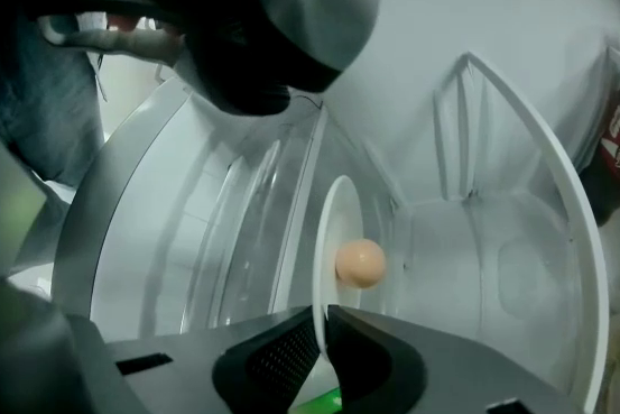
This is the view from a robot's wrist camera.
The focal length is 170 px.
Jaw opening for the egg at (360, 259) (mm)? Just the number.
39
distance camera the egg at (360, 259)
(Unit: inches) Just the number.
5.0
